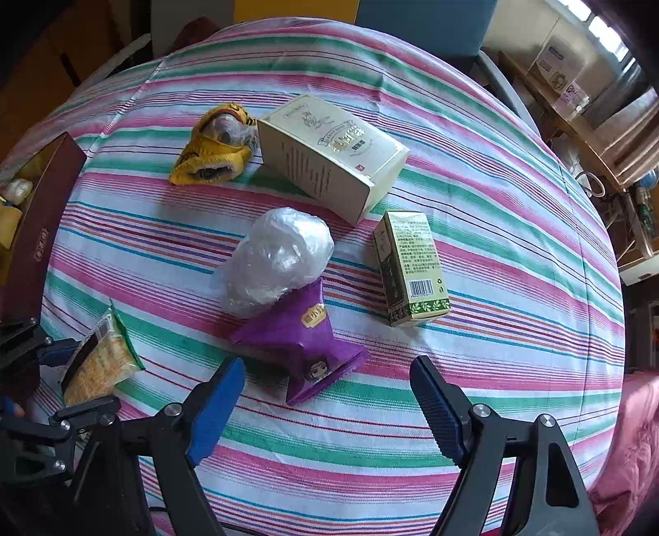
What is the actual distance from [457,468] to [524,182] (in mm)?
320

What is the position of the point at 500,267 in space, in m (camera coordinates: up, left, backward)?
(0.018, -0.155, -0.189)

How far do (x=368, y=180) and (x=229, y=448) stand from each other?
0.187 m

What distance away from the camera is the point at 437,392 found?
8.5 cm

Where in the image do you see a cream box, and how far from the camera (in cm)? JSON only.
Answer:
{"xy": [330, 157], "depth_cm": 13.9}

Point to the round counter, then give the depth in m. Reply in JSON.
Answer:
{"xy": [515, 231], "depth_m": 0.203}

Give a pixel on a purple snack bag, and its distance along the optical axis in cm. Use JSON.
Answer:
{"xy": [305, 334], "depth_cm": 12.5}

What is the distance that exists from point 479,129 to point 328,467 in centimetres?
39.0

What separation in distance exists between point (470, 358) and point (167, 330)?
219 mm

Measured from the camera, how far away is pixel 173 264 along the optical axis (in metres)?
0.159

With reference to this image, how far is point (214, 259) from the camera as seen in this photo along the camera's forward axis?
164mm

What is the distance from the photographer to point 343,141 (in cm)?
14.3

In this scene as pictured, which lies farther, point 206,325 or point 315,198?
point 315,198

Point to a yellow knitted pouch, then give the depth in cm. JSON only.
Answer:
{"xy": [210, 153], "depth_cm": 14.9}

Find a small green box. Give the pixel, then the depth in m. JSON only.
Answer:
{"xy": [412, 268], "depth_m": 0.144}

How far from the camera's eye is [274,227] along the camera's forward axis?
0.362ft

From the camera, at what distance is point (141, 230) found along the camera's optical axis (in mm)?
161

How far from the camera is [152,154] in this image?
7.12 inches

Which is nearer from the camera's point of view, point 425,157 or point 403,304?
point 403,304

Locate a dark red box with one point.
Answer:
(37, 231)

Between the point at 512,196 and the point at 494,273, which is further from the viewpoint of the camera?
the point at 512,196

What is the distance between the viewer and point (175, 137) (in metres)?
0.188

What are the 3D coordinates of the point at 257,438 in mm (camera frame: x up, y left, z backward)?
(-95, 44, -135)
